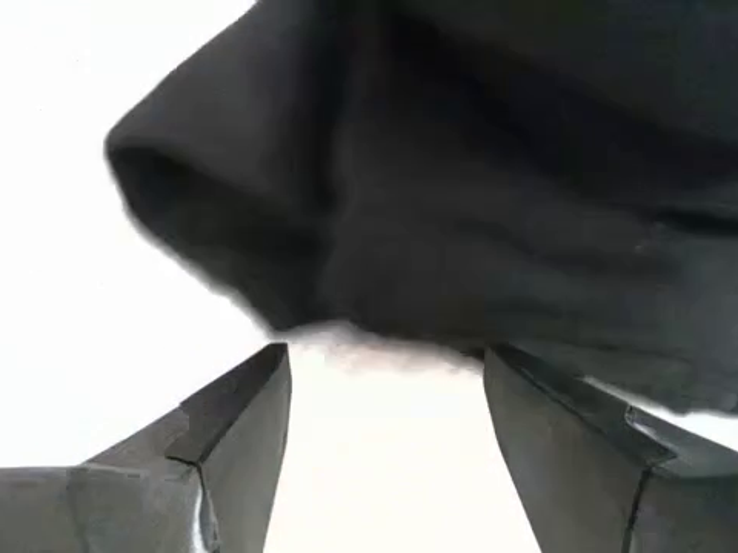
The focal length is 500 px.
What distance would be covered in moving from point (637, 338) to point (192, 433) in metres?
0.14

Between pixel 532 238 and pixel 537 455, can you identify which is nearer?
pixel 537 455

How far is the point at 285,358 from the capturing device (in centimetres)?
9.7

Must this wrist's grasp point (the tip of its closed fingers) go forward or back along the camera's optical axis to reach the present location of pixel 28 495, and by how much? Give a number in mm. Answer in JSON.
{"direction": "back", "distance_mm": 76}

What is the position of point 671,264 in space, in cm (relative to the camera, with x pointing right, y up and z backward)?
(9.3, 0.3, -15.8)

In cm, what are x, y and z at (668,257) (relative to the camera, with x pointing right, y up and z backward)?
(9.1, 0.6, -15.6)

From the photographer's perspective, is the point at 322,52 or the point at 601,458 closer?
the point at 601,458

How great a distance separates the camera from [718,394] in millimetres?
174

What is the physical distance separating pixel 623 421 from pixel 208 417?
0.06 metres

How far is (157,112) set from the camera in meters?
0.12

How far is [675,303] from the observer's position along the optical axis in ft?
0.53

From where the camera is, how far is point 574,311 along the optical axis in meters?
0.16

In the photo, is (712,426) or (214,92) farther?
(712,426)

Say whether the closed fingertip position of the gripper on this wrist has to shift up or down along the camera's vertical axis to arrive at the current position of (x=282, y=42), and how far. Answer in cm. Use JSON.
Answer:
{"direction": "up", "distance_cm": 8.0}

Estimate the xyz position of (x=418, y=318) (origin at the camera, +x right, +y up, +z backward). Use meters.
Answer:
(0.014, -0.012, -0.147)

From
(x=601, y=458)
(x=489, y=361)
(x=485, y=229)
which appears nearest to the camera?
(x=601, y=458)

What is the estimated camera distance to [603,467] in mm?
66

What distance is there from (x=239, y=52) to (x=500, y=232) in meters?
0.09

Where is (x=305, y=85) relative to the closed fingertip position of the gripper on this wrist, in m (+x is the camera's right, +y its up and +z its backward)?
(-0.020, 0.070, -0.019)

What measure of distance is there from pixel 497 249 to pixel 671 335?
0.07m

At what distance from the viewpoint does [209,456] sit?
6.0 centimetres

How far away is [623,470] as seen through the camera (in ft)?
0.20

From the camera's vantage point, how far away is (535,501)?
3.35 inches

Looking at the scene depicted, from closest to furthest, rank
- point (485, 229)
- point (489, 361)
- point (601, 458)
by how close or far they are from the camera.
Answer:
point (601, 458), point (489, 361), point (485, 229)

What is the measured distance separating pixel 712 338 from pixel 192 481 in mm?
174

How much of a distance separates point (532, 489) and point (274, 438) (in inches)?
1.79

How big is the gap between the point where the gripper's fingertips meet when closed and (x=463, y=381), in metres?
0.04
